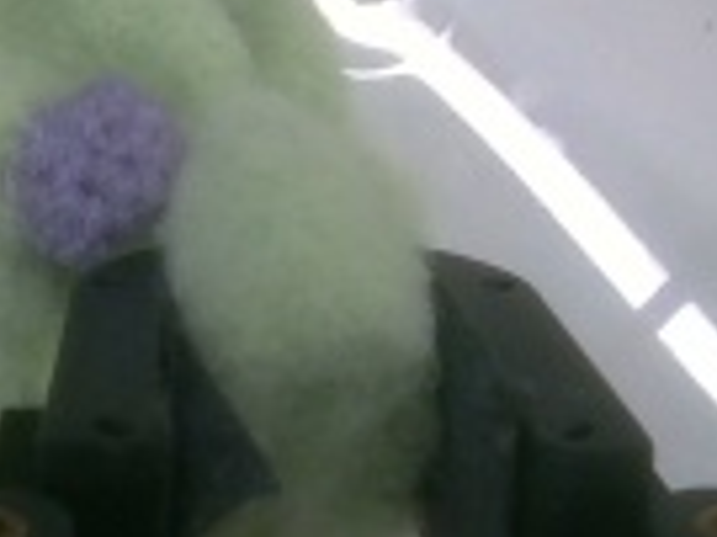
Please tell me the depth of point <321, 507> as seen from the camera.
around 9.0 cm
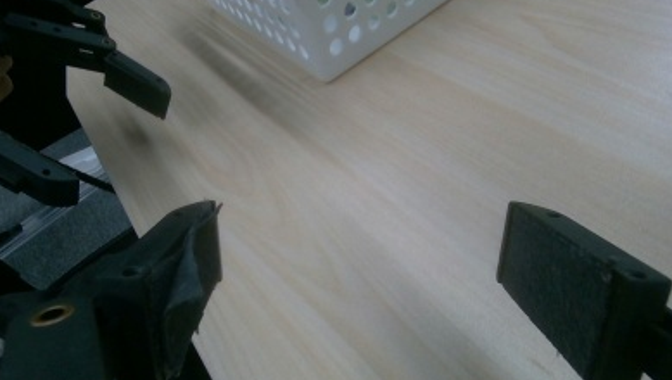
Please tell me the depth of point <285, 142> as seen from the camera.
around 22.2 cm
